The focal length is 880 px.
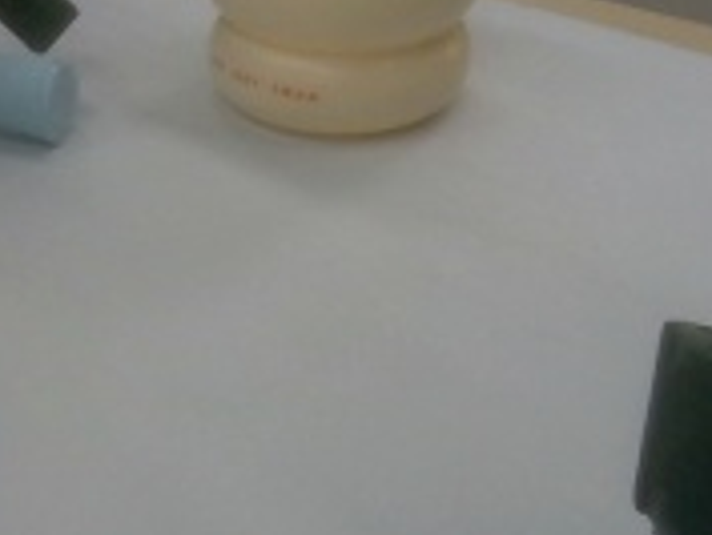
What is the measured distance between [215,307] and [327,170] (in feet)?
0.287

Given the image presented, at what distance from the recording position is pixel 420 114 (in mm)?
340

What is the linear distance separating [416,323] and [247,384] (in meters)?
0.054

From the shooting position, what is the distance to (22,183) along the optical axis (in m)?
0.301

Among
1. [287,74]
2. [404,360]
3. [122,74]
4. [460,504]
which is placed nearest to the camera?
[460,504]

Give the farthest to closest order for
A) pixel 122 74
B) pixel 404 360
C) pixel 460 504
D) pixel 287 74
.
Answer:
pixel 122 74
pixel 287 74
pixel 404 360
pixel 460 504

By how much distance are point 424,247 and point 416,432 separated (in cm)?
8.1

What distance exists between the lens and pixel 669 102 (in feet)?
1.257

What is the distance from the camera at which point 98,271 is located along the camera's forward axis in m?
0.262

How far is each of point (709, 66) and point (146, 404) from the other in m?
0.312

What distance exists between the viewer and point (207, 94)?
0.367 meters

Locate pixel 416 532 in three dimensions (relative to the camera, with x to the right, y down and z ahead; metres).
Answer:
(0.013, 0.058, 0.194)

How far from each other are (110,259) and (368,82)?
116 mm

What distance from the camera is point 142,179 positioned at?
309 mm

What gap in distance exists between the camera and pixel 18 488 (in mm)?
192

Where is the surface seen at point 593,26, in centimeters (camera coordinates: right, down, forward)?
(11.2, -11.6, 44.9)

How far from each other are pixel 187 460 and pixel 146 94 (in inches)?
8.07

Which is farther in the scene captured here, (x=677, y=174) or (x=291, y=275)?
(x=677, y=174)

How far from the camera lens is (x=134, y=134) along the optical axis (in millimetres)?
335

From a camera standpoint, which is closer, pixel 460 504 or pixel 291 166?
pixel 460 504

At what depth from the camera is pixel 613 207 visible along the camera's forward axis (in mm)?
314

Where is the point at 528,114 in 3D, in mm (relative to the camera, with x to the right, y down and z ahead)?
(67, -61, 367)

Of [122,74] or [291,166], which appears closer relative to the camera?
[291,166]
